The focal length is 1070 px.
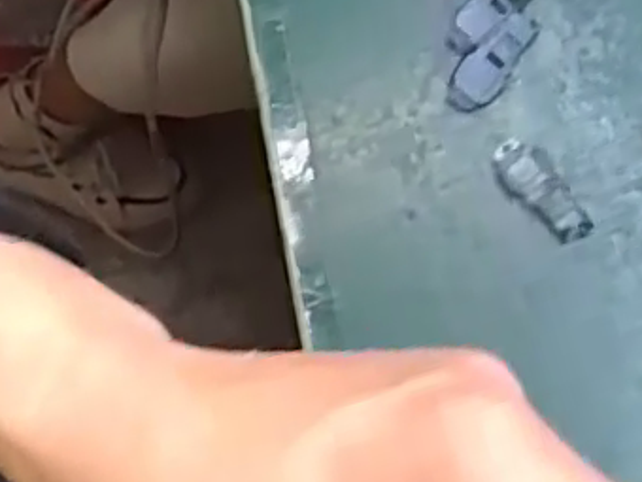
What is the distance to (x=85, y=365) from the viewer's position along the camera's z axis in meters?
0.212

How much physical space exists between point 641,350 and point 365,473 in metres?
0.183

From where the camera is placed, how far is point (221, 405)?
199mm

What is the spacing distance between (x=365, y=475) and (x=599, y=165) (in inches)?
8.05

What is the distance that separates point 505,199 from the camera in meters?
0.353

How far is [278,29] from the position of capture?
37.2 cm

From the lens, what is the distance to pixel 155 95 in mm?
871

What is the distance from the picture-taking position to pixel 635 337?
1.121 feet

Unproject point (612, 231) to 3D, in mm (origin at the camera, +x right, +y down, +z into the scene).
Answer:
(95, -3, 350)

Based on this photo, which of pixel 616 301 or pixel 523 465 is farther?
pixel 616 301

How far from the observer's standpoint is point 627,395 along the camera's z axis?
13.24 inches

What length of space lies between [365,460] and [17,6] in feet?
3.449

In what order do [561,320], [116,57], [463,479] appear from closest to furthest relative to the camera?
[463,479] → [561,320] → [116,57]

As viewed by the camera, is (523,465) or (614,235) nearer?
(523,465)

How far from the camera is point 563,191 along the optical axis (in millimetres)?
354

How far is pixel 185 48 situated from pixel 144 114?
87 millimetres

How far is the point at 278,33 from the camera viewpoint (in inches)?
14.66

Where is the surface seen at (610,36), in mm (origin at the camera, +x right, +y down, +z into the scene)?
(101, -71, 372)

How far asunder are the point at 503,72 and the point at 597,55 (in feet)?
0.114

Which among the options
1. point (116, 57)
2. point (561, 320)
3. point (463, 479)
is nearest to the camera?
point (463, 479)

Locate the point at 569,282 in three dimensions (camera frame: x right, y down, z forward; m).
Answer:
(0.080, 0.013, 0.347)

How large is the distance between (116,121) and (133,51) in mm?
79
